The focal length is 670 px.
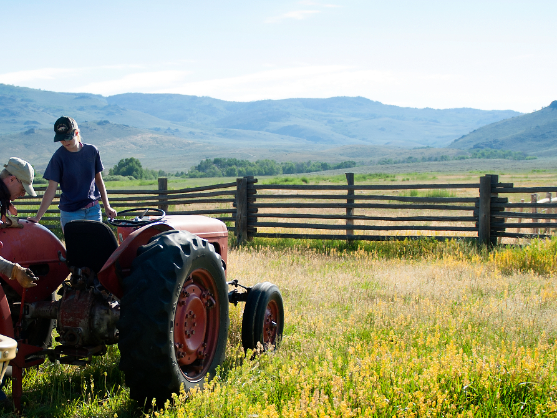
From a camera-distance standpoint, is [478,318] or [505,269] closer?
[478,318]

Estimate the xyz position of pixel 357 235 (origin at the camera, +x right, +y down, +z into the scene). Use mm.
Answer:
(1293, 453, 11741)

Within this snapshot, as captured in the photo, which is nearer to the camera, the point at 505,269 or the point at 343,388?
the point at 343,388

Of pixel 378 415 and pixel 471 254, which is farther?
pixel 471 254

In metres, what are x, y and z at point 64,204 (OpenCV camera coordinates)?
(-1.66, -0.04, 5.00)

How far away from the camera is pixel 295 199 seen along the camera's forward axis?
30933 millimetres

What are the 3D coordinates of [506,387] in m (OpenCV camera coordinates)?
(1.22, 0.98, 3.89)

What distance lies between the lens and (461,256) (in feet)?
31.8

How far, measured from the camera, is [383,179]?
6087 cm

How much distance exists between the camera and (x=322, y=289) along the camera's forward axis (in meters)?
7.23

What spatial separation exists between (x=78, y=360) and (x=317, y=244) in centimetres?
808

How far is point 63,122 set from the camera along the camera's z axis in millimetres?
4801

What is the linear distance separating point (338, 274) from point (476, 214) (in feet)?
13.5

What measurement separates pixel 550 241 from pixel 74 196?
6714 mm

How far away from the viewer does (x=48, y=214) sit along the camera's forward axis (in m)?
17.0

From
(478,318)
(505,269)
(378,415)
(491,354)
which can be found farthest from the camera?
(505,269)

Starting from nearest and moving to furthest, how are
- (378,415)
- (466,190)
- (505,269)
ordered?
(378,415) → (505,269) → (466,190)

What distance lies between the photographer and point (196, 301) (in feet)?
12.7

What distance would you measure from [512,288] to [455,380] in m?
3.71

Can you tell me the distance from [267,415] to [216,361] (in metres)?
0.92

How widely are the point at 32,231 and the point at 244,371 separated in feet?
5.12

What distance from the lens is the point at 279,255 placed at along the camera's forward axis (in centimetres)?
1016

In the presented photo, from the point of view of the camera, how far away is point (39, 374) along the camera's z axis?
4355 millimetres
